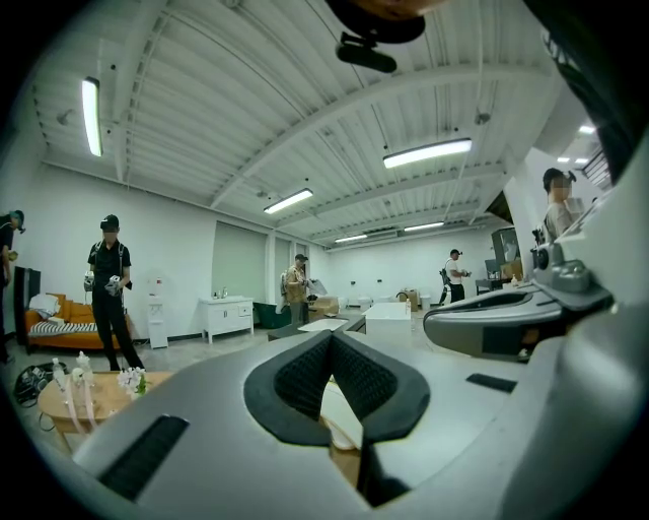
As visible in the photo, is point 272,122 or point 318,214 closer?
point 272,122

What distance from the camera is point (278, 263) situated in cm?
449.4

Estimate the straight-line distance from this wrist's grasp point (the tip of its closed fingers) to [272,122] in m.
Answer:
2.112

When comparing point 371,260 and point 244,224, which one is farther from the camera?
point 371,260

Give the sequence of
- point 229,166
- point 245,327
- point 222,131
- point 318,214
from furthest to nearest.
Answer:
point 318,214 > point 245,327 > point 229,166 > point 222,131

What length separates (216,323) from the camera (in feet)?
7.511

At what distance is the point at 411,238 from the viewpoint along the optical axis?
4.888m

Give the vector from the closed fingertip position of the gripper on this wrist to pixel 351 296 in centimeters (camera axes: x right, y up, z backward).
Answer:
(83.5, -135.8, -551.9)

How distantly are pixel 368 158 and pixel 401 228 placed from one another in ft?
10.943

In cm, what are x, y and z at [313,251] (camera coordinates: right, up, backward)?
(-55.2, 25.9, -562.7)

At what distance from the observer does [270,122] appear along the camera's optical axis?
52.60 inches

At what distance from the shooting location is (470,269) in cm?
407.8

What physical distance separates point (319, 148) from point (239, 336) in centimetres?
353.9

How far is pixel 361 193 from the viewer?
9.634ft

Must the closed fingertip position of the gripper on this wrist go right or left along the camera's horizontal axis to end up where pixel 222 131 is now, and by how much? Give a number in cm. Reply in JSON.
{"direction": "left", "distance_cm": 128.1}

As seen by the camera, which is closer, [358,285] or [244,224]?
[244,224]

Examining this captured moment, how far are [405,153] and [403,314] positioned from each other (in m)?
2.135

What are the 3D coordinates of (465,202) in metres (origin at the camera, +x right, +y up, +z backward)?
(3.561, 1.451, -3.080)

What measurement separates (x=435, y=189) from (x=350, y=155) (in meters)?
2.080

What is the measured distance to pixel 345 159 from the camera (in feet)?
6.759

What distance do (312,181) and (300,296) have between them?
6.578 feet

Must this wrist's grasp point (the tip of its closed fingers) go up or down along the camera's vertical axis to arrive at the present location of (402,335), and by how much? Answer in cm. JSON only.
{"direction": "down", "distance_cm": 94.7}

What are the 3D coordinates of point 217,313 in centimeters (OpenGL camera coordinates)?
(-201.2, -99.4, -234.0)

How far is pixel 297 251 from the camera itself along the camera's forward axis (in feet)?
16.843

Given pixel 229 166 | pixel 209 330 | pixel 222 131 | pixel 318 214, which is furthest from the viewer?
pixel 318 214

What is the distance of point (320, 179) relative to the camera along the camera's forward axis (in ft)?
8.173

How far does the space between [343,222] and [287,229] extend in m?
1.714
